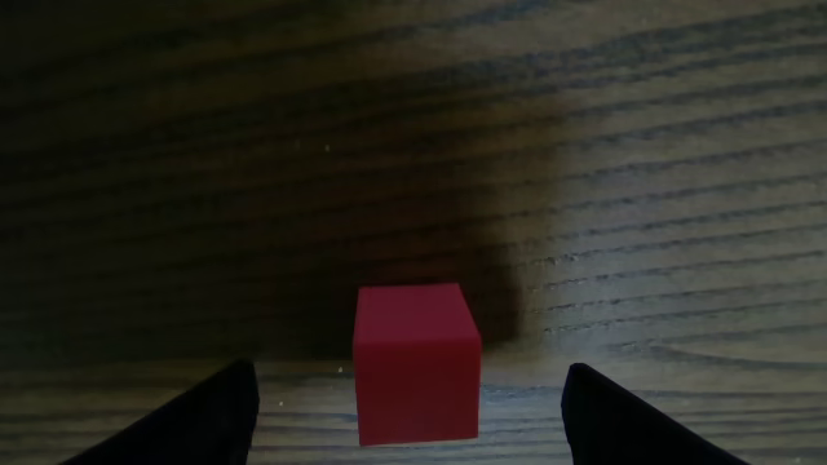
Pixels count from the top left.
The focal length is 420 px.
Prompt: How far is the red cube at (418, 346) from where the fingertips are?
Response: ~2.0 centimetres.

